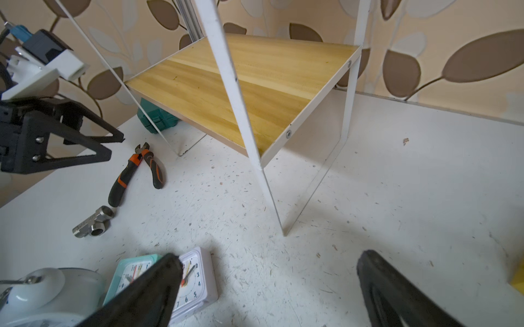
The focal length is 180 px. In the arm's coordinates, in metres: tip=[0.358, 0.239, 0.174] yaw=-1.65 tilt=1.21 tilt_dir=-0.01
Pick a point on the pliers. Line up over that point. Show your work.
Pliers: at (142, 153)
Spot straight below the gripper: (292, 306)
Offset right in the image ~ -0.308 m
Offset up in the image ~ 0.253 m
Image right, in the arm's axes = (cos(yaw), sin(yaw)) = (cos(-1.65), sin(-1.65)) = (-0.079, -0.997)
Image up, in the arm's axes = (-sin(yaw), cos(yaw)) = (0.997, -0.079)
Move = offset right * image right + offset up * image up = -0.308 * (-0.079, -0.997) + 0.253 * (0.997, -0.079) = (0.277, 0.287) m
New position = tip + move = (0.358, 0.239) + (0.277, 0.287) = (0.635, 0.526) m
Distance to move = sqrt(0.277**2 + 0.287**2) = 0.399 m
Lined up before the move (within 0.02 m)? 0.399 >= 0.02, so no
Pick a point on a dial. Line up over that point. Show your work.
Dial: at (191, 285)
Spot straight below the gripper: (292, 306)
Offset right in the image ~ -0.121 m
Offset up in the image ~ 0.017 m
Image right, in the arm's axes = (cos(yaw), sin(yaw)) = (cos(-1.65), sin(-1.65)) = (-0.079, -0.997)
Image up, in the arm's axes = (-sin(yaw), cos(yaw)) = (0.997, -0.079)
Move = offset right * image right + offset up * image up = -0.121 * (-0.079, -0.997) + 0.017 * (0.997, -0.079) = (0.027, 0.119) m
New position = tip + move = (0.358, 0.239) + (0.027, 0.119) = (0.385, 0.358) m
Distance to move = sqrt(0.027**2 + 0.119**2) = 0.122 m
Lined up before the move (within 0.02 m)? 0.122 >= 0.02, so no
